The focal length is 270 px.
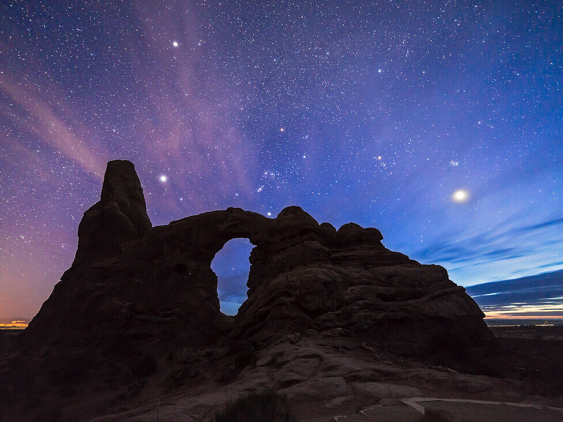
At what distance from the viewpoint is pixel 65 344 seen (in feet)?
88.8

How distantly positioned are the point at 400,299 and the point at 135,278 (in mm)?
29203

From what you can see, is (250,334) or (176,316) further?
(176,316)

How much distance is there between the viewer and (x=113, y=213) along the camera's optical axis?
33.9m

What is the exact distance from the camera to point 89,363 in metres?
26.1

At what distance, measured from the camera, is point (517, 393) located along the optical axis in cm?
889

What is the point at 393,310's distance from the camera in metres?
20.1

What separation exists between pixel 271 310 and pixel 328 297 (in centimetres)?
514

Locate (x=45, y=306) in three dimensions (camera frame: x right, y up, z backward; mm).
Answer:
(-26554, -10887, -29588)

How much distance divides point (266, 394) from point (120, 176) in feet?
130

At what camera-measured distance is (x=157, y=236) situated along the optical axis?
34485mm

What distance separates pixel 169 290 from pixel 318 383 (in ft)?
91.9

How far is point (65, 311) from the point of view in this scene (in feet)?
94.9

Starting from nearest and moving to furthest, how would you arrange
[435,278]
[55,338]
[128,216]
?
[435,278], [55,338], [128,216]

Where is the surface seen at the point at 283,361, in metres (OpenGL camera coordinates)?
(0.07, -7.76, -13.71)

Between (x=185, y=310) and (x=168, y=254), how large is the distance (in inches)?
293

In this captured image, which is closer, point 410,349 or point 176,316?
point 410,349

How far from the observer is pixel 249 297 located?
29.9 m

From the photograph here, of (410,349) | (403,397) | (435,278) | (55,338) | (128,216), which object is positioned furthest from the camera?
(128,216)

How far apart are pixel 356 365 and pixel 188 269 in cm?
2695

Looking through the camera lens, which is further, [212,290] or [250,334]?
[212,290]

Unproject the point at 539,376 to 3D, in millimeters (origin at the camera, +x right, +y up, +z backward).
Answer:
(15548, -10059, -16590)

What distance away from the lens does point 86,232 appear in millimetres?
33502
